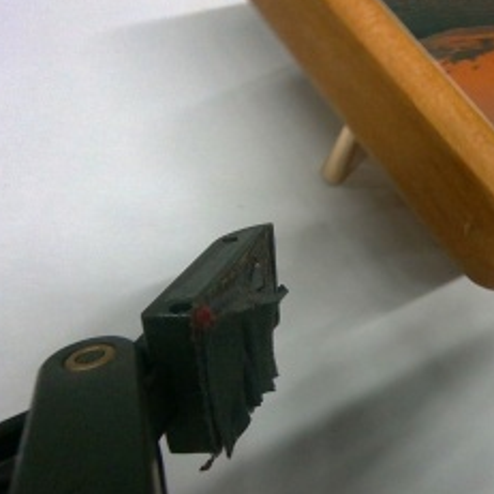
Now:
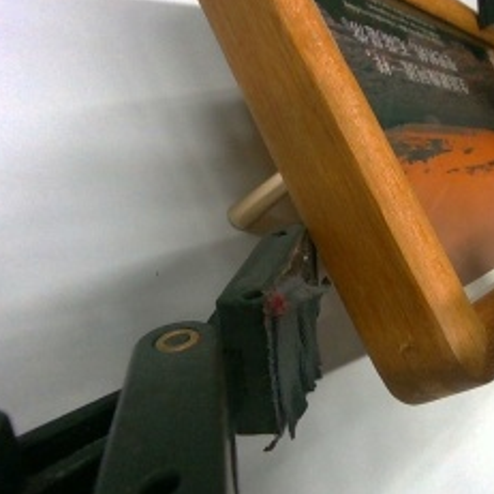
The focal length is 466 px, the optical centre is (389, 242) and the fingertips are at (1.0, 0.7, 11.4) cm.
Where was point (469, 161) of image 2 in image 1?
out of view
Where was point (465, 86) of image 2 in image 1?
out of view
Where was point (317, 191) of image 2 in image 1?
[361, 108]
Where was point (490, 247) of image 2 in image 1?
out of view
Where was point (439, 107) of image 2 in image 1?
[490, 10]
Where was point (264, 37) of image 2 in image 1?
out of view
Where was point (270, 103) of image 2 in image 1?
[306, 46]
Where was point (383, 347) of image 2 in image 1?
[452, 236]
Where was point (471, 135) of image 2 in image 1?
out of view
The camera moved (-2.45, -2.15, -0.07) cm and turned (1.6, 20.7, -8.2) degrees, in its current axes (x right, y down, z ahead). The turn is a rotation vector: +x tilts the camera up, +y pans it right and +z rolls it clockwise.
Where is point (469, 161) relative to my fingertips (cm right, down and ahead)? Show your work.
Same point in image 1: out of view, so can't triangulate
Depth by eye: about 13.8 cm
Right of the camera = (x - centre x) * depth / focal length = (469 - 389) * 13.8 / 466 = 2.4 cm
Down from the camera = (y - centre y) * depth / focal length = (161 - 242) * 13.8 / 466 = -2.4 cm
From the fingertips = (right, down, depth) - fingertips = (2.4, -2.4, 13.8) - (1.0, 0.7, 11.4) = (1.4, -3.1, 2.4) cm
Between the fingers? no
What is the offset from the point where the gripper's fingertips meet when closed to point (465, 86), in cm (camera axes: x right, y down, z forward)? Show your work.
Same point in image 1: out of view, so can't triangulate
Depth by eye: about 16.8 cm
Right of the camera = (x - centre x) * depth / focal length = (465 - 389) * 16.8 / 466 = 2.7 cm
Down from the camera = (y - centre y) * depth / focal length = (86 - 242) * 16.8 / 466 = -5.6 cm
From the fingertips = (right, down, depth) - fingertips = (2.7, -5.6, 16.8) - (1.0, 0.7, 11.4) = (1.7, -6.3, 5.4) cm
Between the fingers? no
